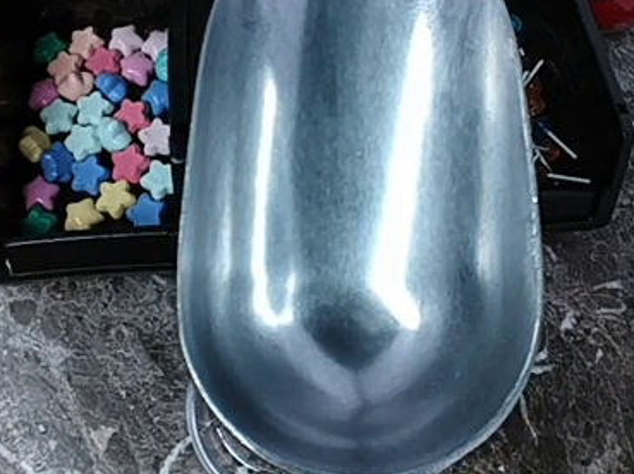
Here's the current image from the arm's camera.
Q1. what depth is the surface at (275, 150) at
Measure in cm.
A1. 10.9 centimetres.

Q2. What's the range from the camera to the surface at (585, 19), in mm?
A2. 318 millimetres.

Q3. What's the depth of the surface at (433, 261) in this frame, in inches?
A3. 4.3 inches.

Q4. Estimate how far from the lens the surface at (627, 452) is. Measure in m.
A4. 0.322 metres.

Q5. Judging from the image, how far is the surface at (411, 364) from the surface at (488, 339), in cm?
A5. 1.5 centimetres.

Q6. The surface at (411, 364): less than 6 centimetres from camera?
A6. No.

